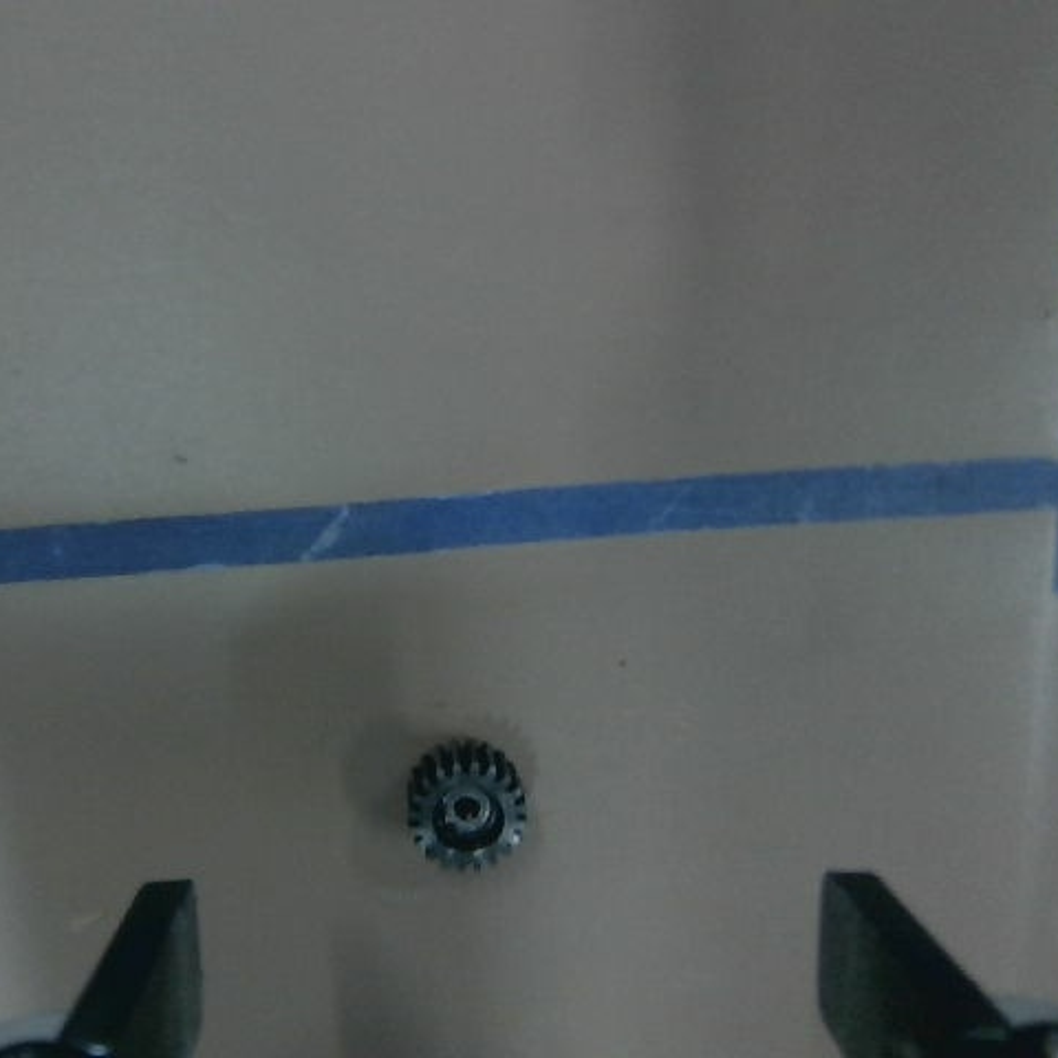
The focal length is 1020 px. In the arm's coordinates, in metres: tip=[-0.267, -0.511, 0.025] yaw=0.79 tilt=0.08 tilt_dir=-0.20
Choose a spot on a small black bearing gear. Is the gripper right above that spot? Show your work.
Small black bearing gear: at (468, 816)
Where the gripper would land: (483, 812)
Gap right in the image ≈ -0.003 m
Gap up in the image ≈ -0.001 m
Image right, in the arm's axes = (cos(yaw), sin(yaw)) = (cos(0.79), sin(0.79)) = (0.704, 0.710)
Image up, in the arm's axes = (-sin(yaw), cos(yaw)) = (-0.710, 0.704)
Move = gap right × image right + gap up × image up = -0.003 × (0.704, 0.710) + (-0.001) × (-0.710, 0.704) = (-0.001, -0.003) m
Goal = tip + move = (-0.267, -0.511) + (-0.001, -0.003) = (-0.268, -0.514) m
Length of the move = √((-0.001)² + (-0.003)²) = 0.003 m
Lined up (within 0.02 m)? 0.003 < 0.02, so yes
